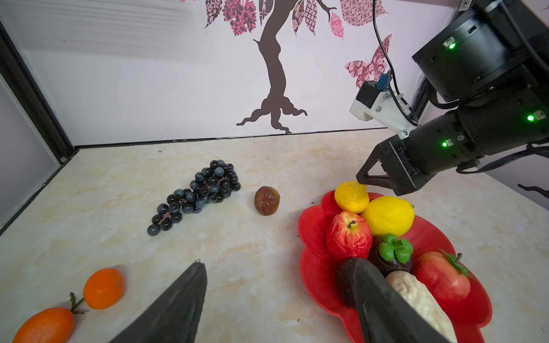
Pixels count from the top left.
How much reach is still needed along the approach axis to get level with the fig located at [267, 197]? Roughly 232 mm.
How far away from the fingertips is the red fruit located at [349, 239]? Roughly 217 mm.
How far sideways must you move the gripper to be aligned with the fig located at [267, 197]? 17 mm left.
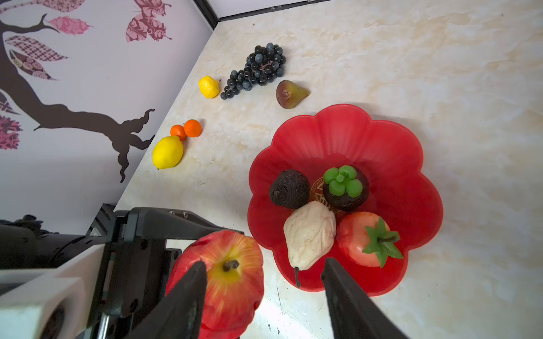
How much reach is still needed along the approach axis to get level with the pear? Roughly 332 mm.
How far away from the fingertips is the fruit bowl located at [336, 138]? Roughly 275 mm.
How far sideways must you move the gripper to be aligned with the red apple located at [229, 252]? 26 mm left.
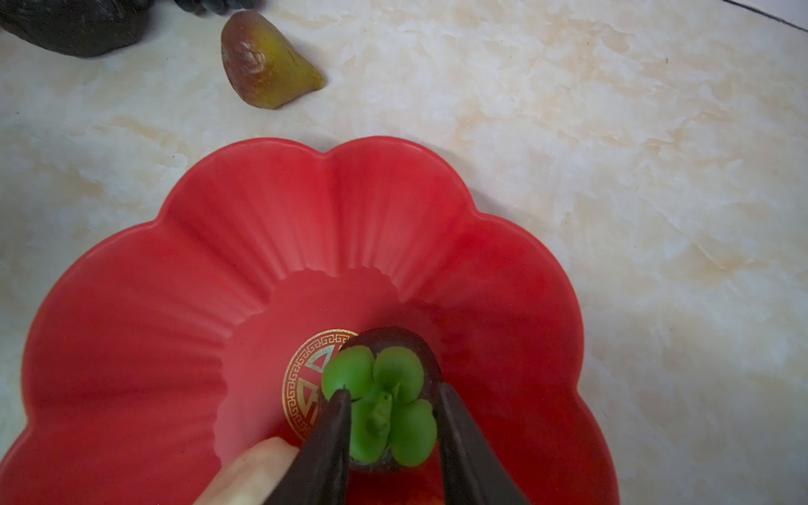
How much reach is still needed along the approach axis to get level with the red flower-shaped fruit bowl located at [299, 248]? Roughly 94 mm.
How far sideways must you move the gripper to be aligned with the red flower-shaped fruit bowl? 60 mm left.
